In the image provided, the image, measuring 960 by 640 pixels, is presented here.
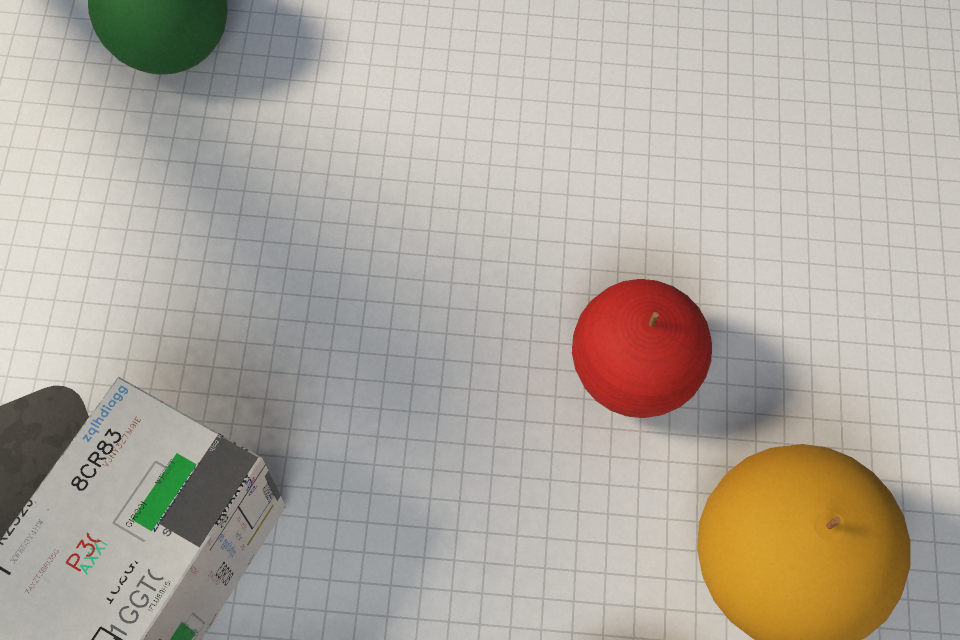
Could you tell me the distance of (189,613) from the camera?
0.478m

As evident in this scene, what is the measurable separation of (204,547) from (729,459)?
23.9 centimetres

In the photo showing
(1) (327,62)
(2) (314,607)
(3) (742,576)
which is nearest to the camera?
(3) (742,576)

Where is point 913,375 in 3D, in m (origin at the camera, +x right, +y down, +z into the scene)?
(0.204, 0.026, 0.571)

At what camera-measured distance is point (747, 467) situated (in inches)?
19.37

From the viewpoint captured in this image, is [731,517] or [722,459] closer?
[731,517]

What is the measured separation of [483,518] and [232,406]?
0.126 metres

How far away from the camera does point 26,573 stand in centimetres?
44.6

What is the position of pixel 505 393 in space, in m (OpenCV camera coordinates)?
(0.012, 0.034, 0.562)

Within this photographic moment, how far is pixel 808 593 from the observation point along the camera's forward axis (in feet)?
1.508

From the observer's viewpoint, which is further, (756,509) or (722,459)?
(722,459)

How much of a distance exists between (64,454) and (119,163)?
191mm

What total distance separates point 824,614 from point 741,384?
134 millimetres

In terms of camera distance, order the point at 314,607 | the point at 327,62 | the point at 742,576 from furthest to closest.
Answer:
the point at 327,62 > the point at 314,607 > the point at 742,576

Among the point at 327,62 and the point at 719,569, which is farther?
the point at 327,62

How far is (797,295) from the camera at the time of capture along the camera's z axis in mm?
586

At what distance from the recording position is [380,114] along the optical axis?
0.618 m

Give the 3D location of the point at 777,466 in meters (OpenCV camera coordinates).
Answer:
(0.118, 0.058, 0.482)

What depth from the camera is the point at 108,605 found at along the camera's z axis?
44.2 centimetres

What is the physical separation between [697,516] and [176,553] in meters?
0.229

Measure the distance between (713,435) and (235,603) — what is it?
0.740 ft

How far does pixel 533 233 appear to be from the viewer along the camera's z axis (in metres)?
0.594

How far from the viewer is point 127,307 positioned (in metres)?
0.573
